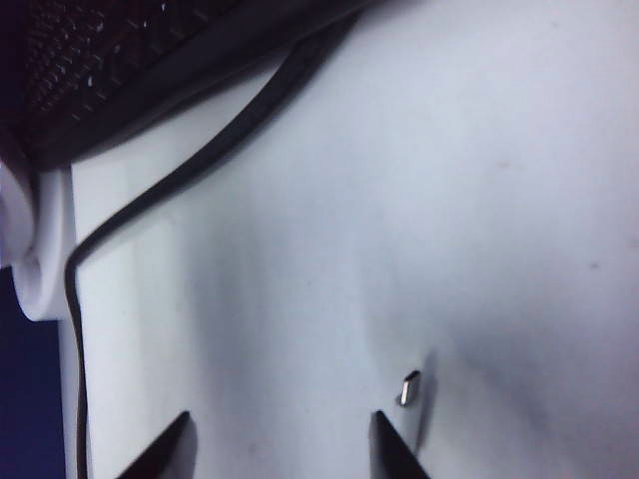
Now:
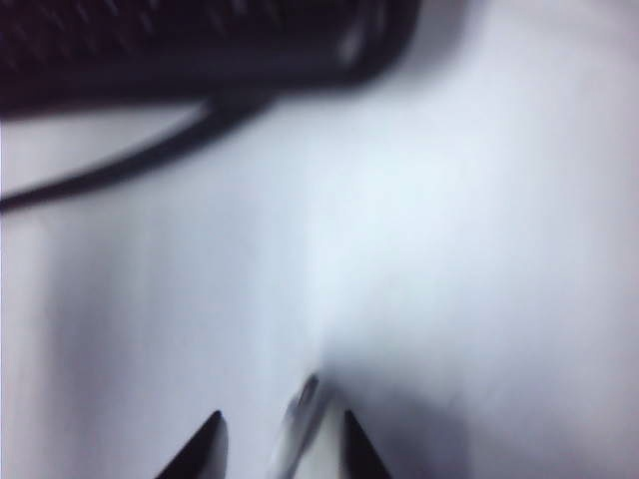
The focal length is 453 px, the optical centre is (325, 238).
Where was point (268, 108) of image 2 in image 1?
[341, 42]
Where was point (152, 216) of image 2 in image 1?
[257, 179]
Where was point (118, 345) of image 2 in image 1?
[252, 301]
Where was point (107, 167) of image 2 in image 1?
[211, 145]
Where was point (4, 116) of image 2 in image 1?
[118, 133]
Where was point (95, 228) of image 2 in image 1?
[212, 206]
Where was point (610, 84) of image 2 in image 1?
out of view
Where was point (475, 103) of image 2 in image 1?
out of view
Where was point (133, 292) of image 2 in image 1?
[255, 251]
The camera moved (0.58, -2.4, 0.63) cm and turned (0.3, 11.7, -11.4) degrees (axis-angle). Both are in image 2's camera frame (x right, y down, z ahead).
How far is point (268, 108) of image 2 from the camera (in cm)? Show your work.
In image 1: (341, 42)
Lens distortion: small
Without the rotation = (341, 42) rotated by (-0.3, -11.7, 11.4) degrees = (287, 42)
Shift in y = 42 - 108 = -66 px
Pixels from centre = 42 - 238 = -196 px
Depth = (focal length * move down - pixels from centre * move ahead) / shift = (453 * (-2.4) - (-196) * 0.63) / (-66) = (-1087.2 - (-123.48)) / (-66) = -963.72 / (-66) = 14.6 cm
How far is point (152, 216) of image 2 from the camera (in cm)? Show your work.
In image 1: (257, 179)
Lens distortion: small
Without the rotation = (257, 179) rotated by (-0.3, -11.7, 11.4) degrees = (173, 156)
Shift in y = 156 - 216 = -60 px
Pixels from centre = 156 - 238 = -82 px
Depth = (focal length * move down - pixels from centre * move ahead) / shift = (453 * (-2.4) - (-82) * 0.63) / (-60) = (-1087.2 - (-51.66)) / (-60) = -1035.54 / (-60) = 17.3 cm
